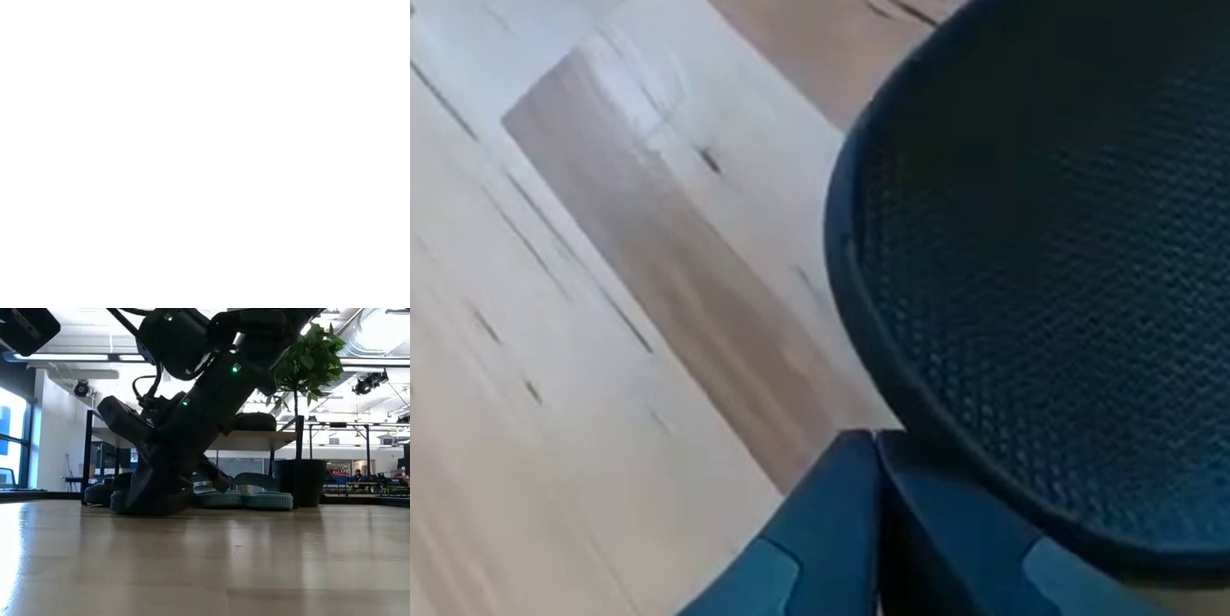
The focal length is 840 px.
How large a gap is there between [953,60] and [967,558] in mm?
74

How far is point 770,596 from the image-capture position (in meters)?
0.063

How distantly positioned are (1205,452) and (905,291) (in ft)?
0.136

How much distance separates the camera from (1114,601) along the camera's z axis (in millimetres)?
64

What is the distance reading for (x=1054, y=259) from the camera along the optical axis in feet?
0.367

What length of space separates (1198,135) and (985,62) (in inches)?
1.18

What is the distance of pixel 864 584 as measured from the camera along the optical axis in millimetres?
66

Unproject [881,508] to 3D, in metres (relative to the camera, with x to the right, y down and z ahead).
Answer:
(0.006, 0.020, 0.084)

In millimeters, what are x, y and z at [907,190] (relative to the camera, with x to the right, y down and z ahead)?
(12, -16, 116)

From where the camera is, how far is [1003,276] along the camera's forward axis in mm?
112

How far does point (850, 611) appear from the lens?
6.1 centimetres

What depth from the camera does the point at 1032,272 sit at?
11.2cm

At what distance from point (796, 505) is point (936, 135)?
59 mm

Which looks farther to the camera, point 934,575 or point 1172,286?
point 1172,286

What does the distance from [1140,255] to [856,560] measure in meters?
0.062

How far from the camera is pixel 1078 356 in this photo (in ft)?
0.350

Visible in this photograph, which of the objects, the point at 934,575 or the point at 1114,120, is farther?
the point at 1114,120

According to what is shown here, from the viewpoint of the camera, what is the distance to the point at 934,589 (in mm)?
76

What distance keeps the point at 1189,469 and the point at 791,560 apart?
5.6cm

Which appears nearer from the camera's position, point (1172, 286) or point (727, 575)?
point (727, 575)

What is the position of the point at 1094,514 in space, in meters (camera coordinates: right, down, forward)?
(0.032, 0.024, 0.099)
